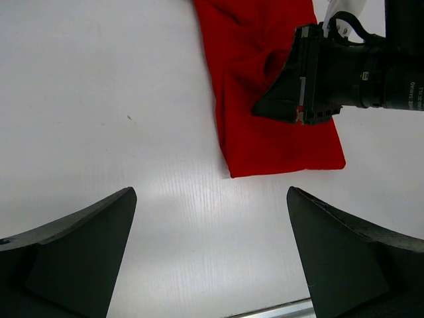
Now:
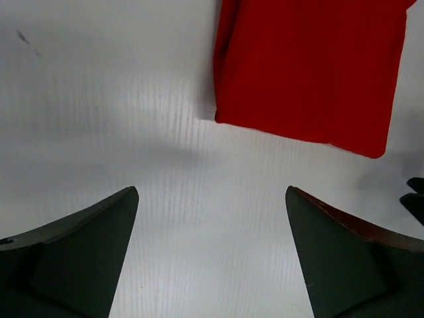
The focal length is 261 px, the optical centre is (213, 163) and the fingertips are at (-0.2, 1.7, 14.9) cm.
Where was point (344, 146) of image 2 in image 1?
[315, 167]
